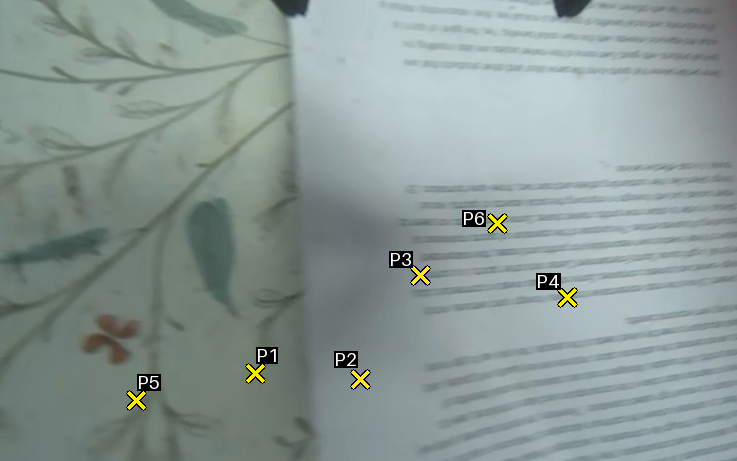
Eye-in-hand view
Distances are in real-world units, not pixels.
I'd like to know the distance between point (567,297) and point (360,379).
Just about 8.0 centimeters.
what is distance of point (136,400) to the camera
Around 13.8 centimeters.
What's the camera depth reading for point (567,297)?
Estimated at 15.3 centimeters.
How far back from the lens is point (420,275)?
14.9 centimeters, roughly.
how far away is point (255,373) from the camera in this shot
I'd estimate 14.2 centimeters.
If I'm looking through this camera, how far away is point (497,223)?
Around 15.4 centimeters.
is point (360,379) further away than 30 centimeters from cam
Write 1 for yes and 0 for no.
0
